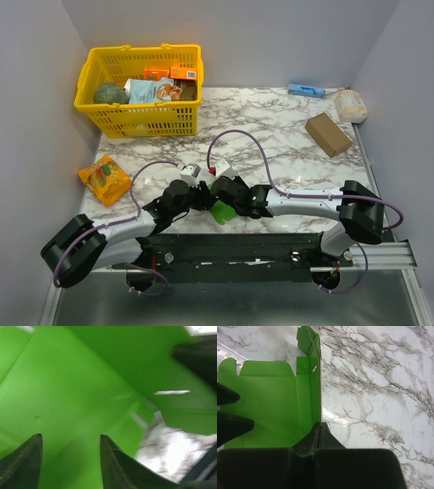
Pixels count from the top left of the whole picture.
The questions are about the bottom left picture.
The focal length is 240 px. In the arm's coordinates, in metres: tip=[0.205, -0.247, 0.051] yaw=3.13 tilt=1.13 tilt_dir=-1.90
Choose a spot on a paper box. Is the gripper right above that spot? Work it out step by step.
Paper box: pixel (78, 378)
Spot straight below the gripper: (45, 442)
Error right in the picture ~ 0.028 m
Error up in the picture ~ 0.054 m
Picture right, in the arm's axes = (cos(yaw), sin(yaw)) = (cos(3.13), sin(3.13)) = (-1.000, 0.012)
Picture up, in the arm's axes = (-sin(yaw), cos(yaw)) = (-0.012, -1.000)
Move = error right * picture right + error up * picture up = 0.028 * (-1.000, 0.012) + 0.054 * (-0.012, -1.000) = (-0.029, -0.054) m
Target = tip + move = (0.205, -0.247) + (-0.029, -0.054) = (0.176, -0.301) m
Distance to move = sqrt((-0.029)**2 + (-0.054)**2) = 0.061 m
Lined up (within 0.02 m)? 0.061 >= 0.02, so no
